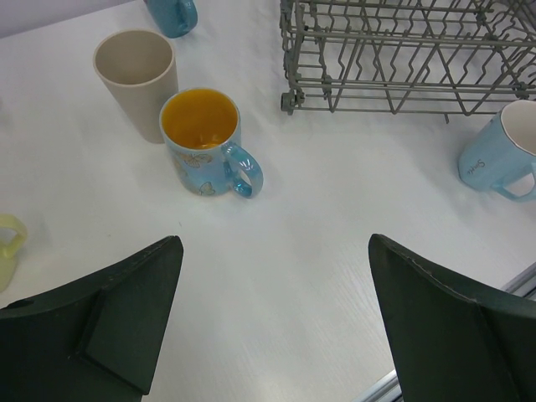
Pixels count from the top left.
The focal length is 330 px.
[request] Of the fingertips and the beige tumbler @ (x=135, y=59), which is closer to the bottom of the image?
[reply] the fingertips
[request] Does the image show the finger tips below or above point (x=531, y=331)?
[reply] above
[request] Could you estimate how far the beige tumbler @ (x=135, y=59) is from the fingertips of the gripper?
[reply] 0.355 m
